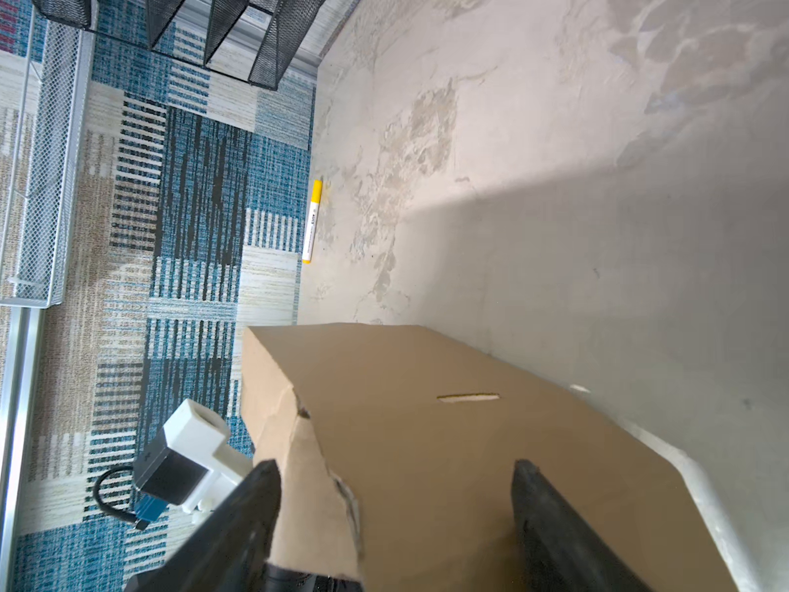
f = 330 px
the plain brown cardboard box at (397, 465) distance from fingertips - 1.1 centimetres
